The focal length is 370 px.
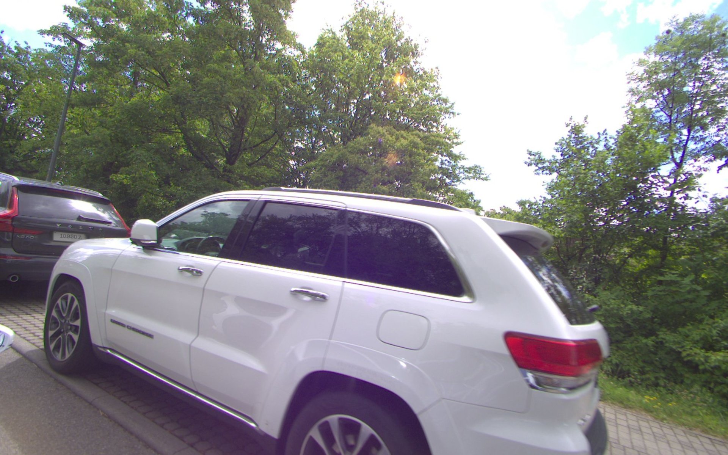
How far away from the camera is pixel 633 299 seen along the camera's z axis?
21.4ft

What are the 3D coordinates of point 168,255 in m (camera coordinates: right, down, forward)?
(-1.40, 0.12, 2.66)

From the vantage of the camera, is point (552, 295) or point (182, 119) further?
point (182, 119)

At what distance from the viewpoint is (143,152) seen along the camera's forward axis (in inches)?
380

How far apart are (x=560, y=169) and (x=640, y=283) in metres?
3.47

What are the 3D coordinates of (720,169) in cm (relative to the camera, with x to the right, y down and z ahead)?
(720, -134, 758)

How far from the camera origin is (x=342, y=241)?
200 centimetres

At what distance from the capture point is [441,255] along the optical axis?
191cm

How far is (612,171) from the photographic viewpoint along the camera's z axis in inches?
351

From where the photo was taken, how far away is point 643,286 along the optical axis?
922 centimetres

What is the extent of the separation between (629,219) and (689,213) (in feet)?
3.59

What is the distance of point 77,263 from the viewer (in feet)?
10.3

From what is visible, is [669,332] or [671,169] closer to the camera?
[669,332]

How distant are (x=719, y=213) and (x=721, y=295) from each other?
1.62 metres

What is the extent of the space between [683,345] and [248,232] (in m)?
6.38

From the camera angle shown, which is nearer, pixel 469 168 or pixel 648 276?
pixel 648 276

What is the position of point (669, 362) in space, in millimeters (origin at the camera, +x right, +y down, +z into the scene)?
(4651, 1840, 5727)

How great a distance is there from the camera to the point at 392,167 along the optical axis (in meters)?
9.16

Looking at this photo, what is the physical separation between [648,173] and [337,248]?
7562mm

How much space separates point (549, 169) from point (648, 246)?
2.79 m

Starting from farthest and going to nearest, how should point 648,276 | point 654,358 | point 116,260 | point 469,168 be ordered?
point 469,168 > point 648,276 > point 654,358 > point 116,260

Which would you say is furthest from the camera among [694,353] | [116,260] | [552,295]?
[694,353]

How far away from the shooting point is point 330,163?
10204 millimetres
